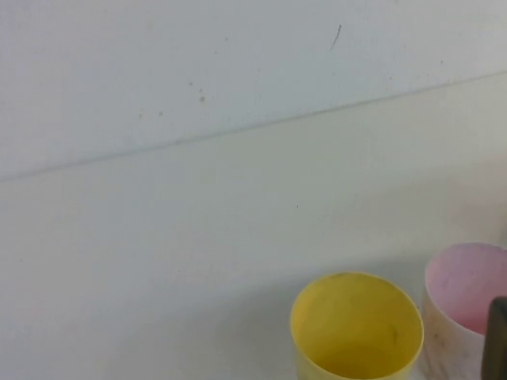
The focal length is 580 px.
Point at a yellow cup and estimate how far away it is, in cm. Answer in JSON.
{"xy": [357, 344], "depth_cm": 41.5}
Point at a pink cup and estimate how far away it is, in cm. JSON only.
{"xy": [477, 315], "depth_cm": 42.5}
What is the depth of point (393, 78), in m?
0.68
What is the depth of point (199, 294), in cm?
47.3
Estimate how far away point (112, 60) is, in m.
0.53
